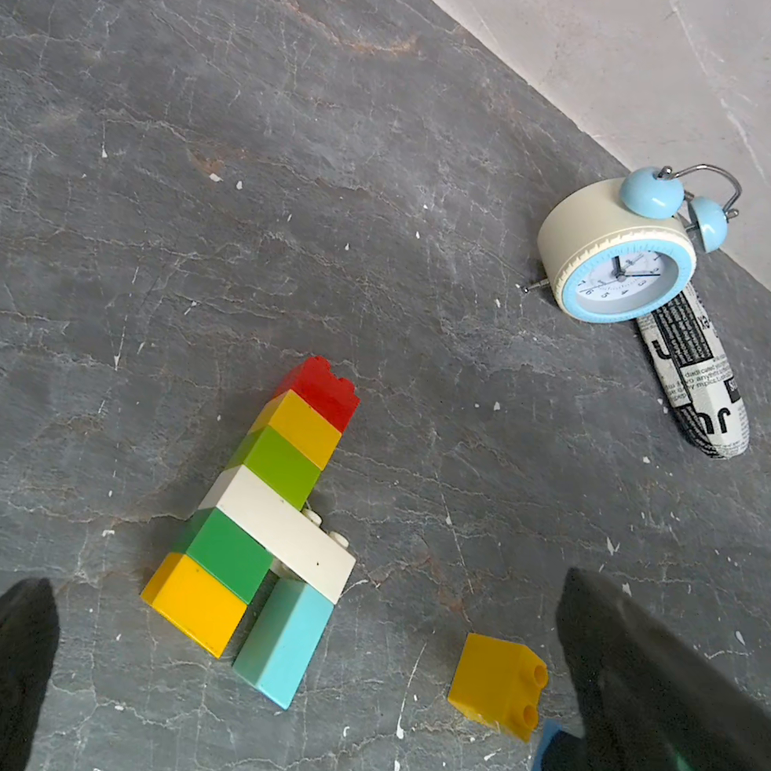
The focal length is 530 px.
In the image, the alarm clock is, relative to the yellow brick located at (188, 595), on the right.
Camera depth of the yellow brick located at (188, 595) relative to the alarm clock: closer.
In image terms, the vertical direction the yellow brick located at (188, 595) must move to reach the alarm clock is up.
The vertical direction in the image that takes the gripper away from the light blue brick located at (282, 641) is up.
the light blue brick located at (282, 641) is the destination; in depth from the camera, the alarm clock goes closer
